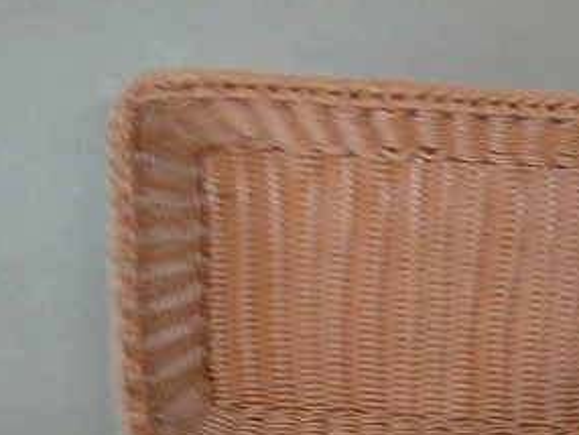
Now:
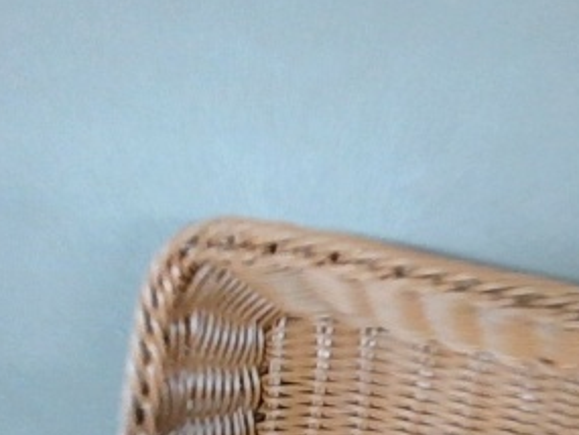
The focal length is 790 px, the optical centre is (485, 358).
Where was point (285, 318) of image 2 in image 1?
[210, 149]
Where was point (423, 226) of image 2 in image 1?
[296, 72]
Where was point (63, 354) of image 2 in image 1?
[62, 204]
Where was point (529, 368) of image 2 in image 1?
[381, 158]
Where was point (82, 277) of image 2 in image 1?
[65, 146]
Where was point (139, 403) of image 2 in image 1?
[119, 207]
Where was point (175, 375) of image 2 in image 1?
[141, 188]
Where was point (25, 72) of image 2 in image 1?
out of view
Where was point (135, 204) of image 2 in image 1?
[93, 87]
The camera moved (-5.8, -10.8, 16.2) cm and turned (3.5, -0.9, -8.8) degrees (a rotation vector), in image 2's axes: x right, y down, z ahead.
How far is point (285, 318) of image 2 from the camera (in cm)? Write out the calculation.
Same point in image 1: (210, 149)
Lens distortion: small
With the camera's turn undone = (210, 149) rotated by (-3.5, 0.9, 8.8) degrees = (259, 163)
Shift in y = 163 - 318 = -155 px
Pixels from centre = 163 - 358 = -195 px
Depth = (focal length · move down - pixels from centre · move ahead) / shift = (790 · (-10.8) - (-195) · 16.2) / (-155) = (-8532 - (-3159)) / (-155) = -5373 / (-155) = 34.7 cm
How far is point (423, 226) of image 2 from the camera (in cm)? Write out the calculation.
Same point in image 1: (296, 72)
Lens distortion: small
With the camera's turn undone = (296, 72) rotated by (-3.5, 0.9, 8.8) degrees = (354, 102)
Shift in y = 102 - 226 = -124 px
Pixels from centre = 102 - 358 = -256 px
Depth = (focal length · move down - pixels from centre · move ahead) / shift = (790 · (-10.8) - (-256) · 16.2) / (-124) = (-8532 - (-4147.2)) / (-124) = -4384.8 / (-124) = 35.4 cm
